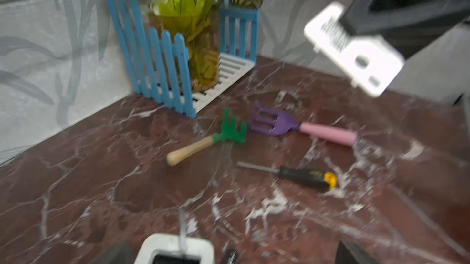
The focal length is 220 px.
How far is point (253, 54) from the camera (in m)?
0.662
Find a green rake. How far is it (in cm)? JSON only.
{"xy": [233, 131], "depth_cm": 44.6}
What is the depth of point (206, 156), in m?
0.408
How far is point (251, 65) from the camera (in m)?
0.661
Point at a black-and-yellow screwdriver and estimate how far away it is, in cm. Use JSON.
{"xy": [302, 174], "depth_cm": 35.0}
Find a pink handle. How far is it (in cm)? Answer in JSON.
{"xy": [329, 133], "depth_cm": 42.5}
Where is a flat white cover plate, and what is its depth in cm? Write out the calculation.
Pixel: (356, 51)
Edge pixels: (316, 15), (391, 82)
Span in pixels = sqrt((391 - 316)**2 + (82 - 15)**2) = 101 px
Real span ~ 6.0 cm
Distance = focal length * real span / span in pixels = 220 * 6.0 / 101 = 13.1 cm
